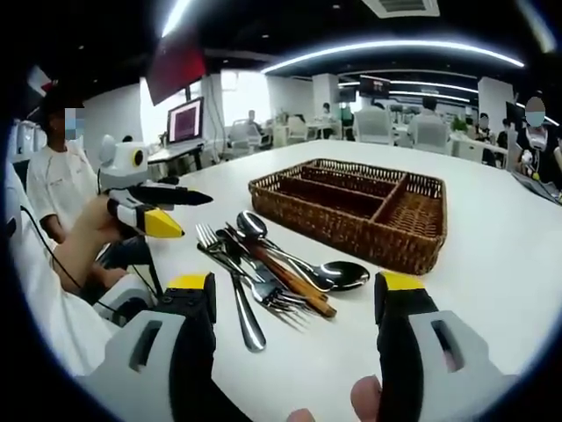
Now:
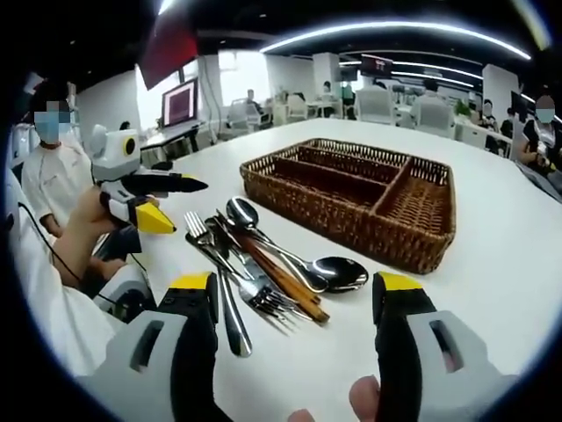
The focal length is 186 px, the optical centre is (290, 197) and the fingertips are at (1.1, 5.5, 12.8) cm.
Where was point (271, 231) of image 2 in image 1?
[279, 241]
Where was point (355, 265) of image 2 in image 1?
[358, 266]
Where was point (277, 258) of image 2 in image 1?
[286, 264]
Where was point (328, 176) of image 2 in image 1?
[330, 192]
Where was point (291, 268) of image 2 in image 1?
[300, 272]
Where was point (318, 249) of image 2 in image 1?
[323, 255]
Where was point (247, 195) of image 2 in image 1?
[254, 210]
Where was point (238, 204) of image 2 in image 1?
[248, 217]
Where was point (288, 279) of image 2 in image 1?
[297, 281]
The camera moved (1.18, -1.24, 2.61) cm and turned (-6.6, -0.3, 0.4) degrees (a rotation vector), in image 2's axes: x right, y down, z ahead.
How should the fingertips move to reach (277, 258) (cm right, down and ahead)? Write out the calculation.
Same point in image 1: (286, 264)
Lens distortion: small
Without the rotation = (286, 264) rotated by (6.6, 0.3, -0.4) degrees = (287, 241)
Shift in y = 241 - 258 = -17 px
Pixels from centre = 241 - 197 = 44 px
Depth = (focal length * move down - pixels from centre * move ahead) / shift = (186 * (-1.24) - 44 * 2.61) / (-17) = (-230.64 - 114.84) / (-17) = -345.48 / (-17) = 20.3 cm
Right of the camera ~ -1.6 cm
Down from the camera ~ 7.0 cm
Offset = (right, down, depth) - fingertips = (-1.6, 7.0, 20.3) - (1.1, 5.5, 12.8) = (-2.7, 1.5, 7.5) cm
If I closed now, would that point be between the fingertips? no
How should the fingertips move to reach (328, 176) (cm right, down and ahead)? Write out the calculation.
Same point in image 1: (330, 192)
Lens distortion: small
Without the rotation = (330, 192) rotated by (6.6, 0.3, -0.4) degrees = (331, 170)
Shift in y = 170 - 176 = -6 px, too small to triangulate
Estimated depth ~ 30.5 cm
Right of the camera ~ 6.3 cm
Down from the camera ~ -3.6 cm
Offset = (right, down, depth) - fingertips = (6.3, -3.6, 30.5) - (1.1, 5.5, 12.8) = (5.2, -9.1, 17.7) cm
If I closed now, would that point be between the fingertips? no
